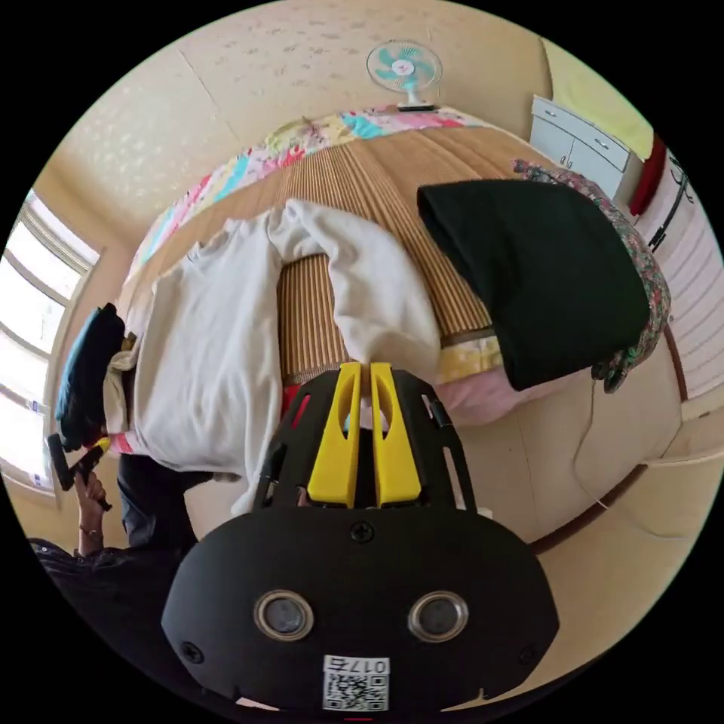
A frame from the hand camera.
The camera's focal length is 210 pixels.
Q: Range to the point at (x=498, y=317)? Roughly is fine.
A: About 24 cm.
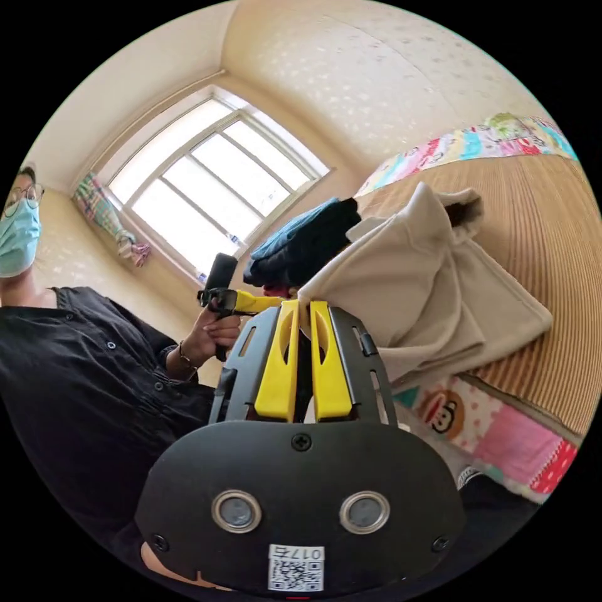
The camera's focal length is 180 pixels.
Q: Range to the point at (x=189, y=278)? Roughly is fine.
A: About 168 cm.
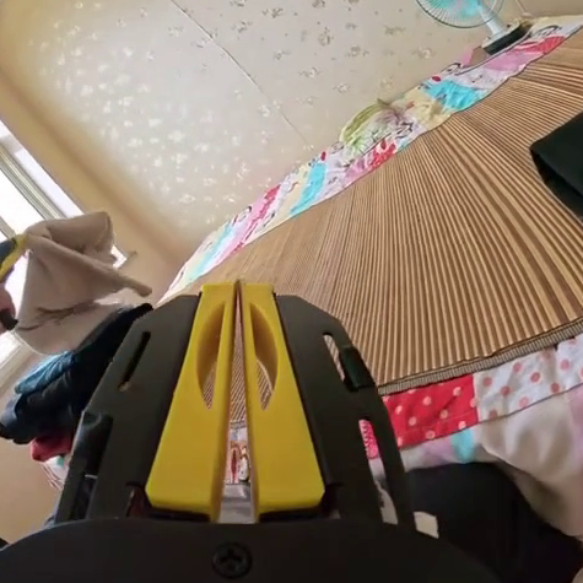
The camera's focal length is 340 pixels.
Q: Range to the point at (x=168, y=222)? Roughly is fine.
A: About 241 cm.
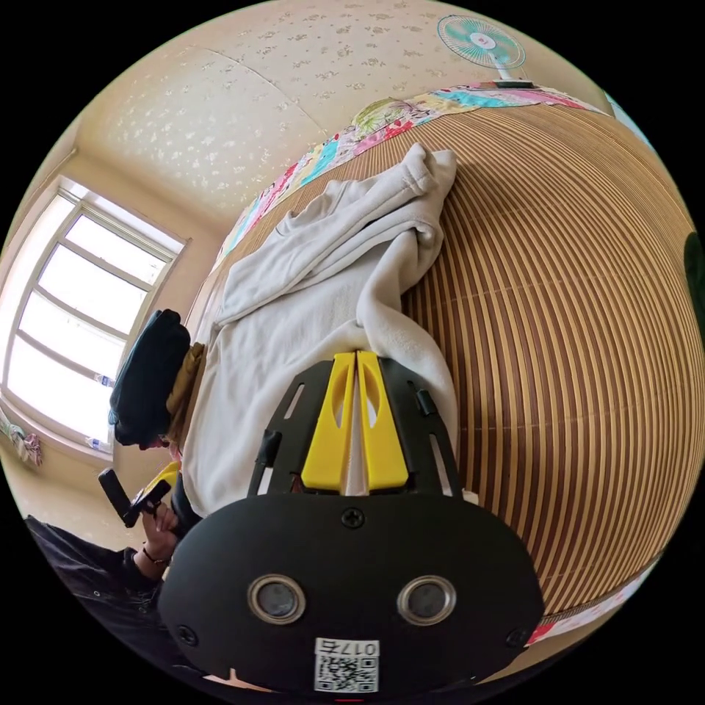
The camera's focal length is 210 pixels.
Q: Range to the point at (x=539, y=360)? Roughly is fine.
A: About 10 cm.
